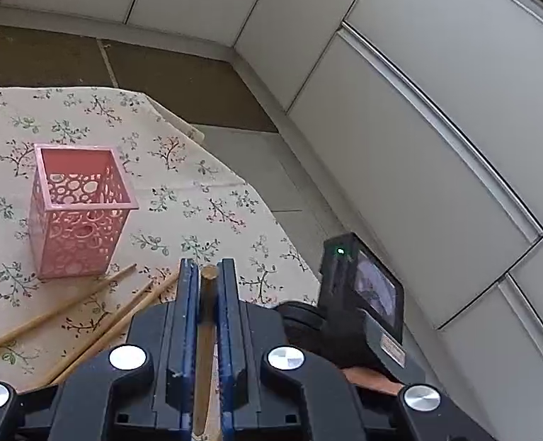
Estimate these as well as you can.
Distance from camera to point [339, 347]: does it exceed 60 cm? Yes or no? no
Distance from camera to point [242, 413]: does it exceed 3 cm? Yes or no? yes
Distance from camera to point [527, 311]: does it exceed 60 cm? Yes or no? yes
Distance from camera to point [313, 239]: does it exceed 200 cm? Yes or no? no
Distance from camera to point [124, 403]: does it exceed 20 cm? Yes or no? no
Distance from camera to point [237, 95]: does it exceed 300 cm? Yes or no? no
